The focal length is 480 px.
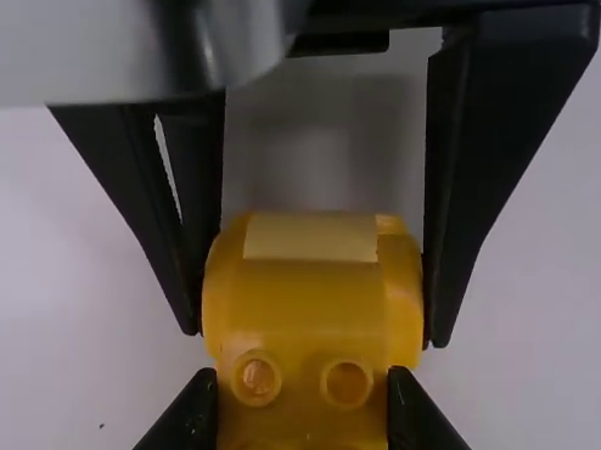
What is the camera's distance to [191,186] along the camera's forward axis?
0.124 meters

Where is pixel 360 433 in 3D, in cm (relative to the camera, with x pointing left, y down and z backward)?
(-1.1, 3.7, -8.3)

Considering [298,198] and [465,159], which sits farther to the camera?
[298,198]

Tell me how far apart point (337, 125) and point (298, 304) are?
78 millimetres

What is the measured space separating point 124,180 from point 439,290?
7.2cm

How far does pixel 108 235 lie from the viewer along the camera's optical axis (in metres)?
0.153

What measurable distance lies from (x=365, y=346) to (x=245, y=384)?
23 mm

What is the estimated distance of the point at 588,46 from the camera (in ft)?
0.237

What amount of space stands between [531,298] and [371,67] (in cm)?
8.7

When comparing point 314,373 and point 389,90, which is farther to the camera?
point 389,90

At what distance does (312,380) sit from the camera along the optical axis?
0.281 ft

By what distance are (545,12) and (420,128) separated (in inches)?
3.15

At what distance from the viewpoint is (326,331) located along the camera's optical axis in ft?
0.291

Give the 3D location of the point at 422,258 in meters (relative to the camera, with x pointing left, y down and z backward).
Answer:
(-0.030, 0.008, -0.116)

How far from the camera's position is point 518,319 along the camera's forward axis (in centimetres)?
13.9

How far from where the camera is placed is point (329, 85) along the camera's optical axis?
0.156 meters

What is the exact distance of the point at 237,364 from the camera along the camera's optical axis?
8.5cm

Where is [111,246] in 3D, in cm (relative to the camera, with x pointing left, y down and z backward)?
(6.1, 0.7, -15.2)

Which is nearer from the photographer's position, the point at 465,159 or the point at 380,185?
the point at 465,159

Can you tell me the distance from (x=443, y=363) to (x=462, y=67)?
90 mm

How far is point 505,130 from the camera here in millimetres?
82
